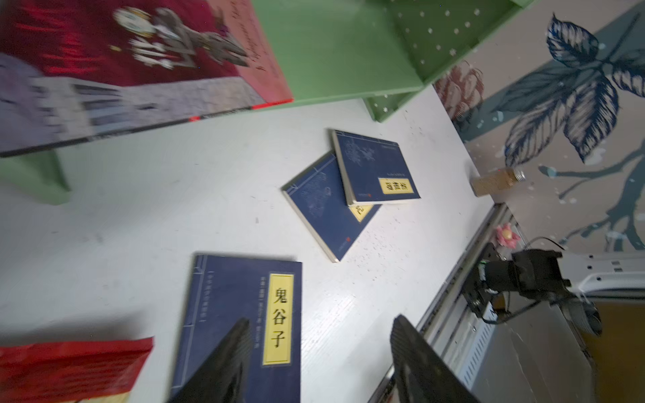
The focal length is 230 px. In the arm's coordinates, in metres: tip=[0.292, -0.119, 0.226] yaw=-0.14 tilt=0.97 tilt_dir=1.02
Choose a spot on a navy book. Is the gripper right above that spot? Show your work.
Navy book: at (252, 288)
Spot straight below the gripper: (233, 307)
Gap right in the picture ~ 0.019 m
Gap up in the picture ~ 0.019 m
Picture right, in the arm's axes = (cos(yaw), sin(yaw)) = (cos(-0.14), sin(-0.14)) = (0.990, -0.140)
Picture up, in the arm's axes = (-sin(yaw), cos(yaw)) = (0.140, 0.990)
Move = gap right * picture right + gap up * picture up = 0.019 * (0.990, -0.140) + 0.019 * (0.140, 0.990) = (0.021, 0.016) m
Target = tip + move = (0.292, -0.119) + (0.021, 0.016) = (0.313, -0.103) m
Distance to move = sqrt(0.021**2 + 0.016**2) = 0.026 m
Lined up (within 0.02 m)? 0.026 >= 0.02, so no
